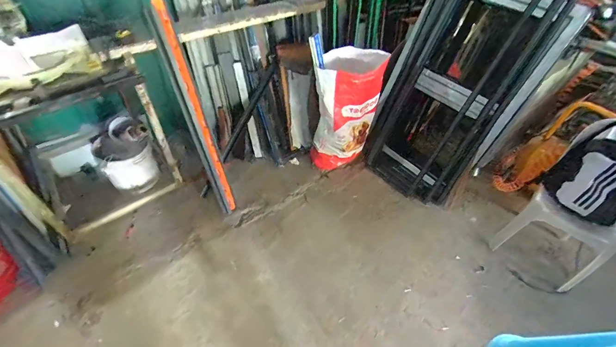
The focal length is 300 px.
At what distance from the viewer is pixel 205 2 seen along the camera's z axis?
5.669 feet

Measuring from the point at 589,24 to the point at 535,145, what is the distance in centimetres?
59.9

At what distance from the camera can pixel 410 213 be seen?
183.4 cm

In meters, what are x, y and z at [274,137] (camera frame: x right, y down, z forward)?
(-0.230, -0.252, 2.060)

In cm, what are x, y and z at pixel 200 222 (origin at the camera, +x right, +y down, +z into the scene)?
(-61.6, 28.3, 170.6)

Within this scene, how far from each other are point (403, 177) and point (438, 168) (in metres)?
0.24

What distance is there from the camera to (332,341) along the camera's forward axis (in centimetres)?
133.9

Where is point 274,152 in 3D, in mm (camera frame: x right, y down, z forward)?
(-233, -146, 2064)

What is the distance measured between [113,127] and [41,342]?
1.00 m

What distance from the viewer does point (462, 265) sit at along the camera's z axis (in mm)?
1584

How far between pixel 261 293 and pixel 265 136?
1.02 m

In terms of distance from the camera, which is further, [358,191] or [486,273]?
[358,191]

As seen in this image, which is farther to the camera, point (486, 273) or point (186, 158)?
point (186, 158)

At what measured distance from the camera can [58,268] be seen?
1497 millimetres

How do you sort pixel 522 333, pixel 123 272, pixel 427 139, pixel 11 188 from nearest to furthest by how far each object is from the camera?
1. pixel 11 188
2. pixel 522 333
3. pixel 123 272
4. pixel 427 139

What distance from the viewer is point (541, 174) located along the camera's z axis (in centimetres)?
170.5

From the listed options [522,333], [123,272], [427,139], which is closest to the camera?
[522,333]

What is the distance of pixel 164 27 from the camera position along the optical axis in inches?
50.31

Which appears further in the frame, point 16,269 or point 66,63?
point 16,269

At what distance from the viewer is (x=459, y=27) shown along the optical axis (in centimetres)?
195.4

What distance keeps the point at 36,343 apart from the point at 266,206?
1198mm

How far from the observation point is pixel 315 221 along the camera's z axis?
1836mm

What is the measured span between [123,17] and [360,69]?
1242mm
